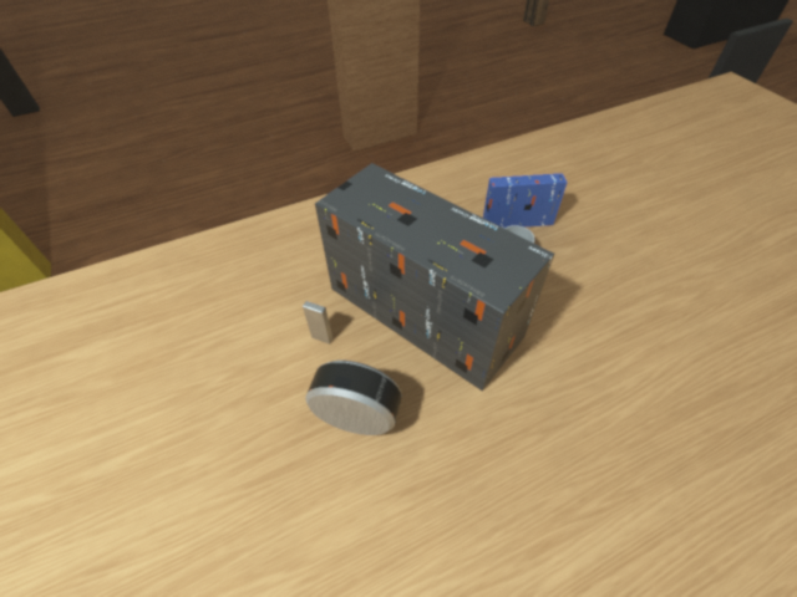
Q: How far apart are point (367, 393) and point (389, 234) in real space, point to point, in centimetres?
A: 15 centimetres
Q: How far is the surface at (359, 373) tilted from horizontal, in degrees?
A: 9 deg
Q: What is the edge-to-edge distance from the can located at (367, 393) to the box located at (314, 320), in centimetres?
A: 6 centimetres
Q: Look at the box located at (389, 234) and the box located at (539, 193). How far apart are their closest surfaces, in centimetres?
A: 12 centimetres
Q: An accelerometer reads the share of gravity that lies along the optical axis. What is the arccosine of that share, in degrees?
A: 39 deg
